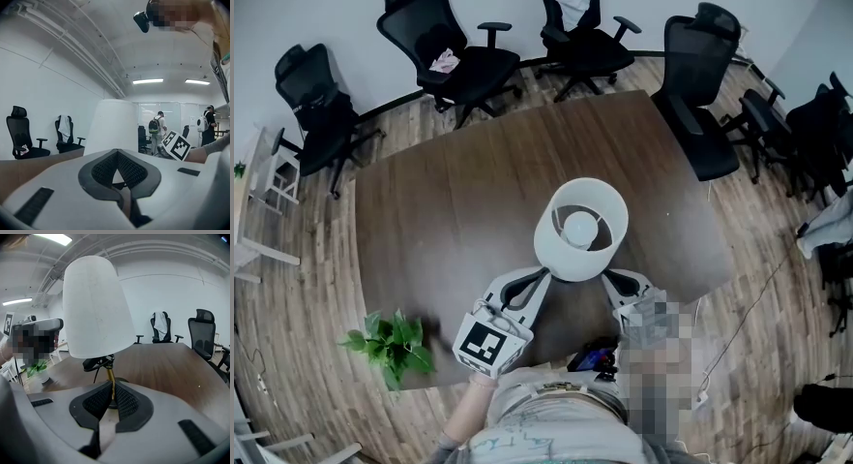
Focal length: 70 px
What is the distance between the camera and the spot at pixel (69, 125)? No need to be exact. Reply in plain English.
1.5 meters or so.
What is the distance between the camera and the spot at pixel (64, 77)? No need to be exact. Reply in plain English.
1.4 meters or so.
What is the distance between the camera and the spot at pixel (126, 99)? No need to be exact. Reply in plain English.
4.0 meters or so.
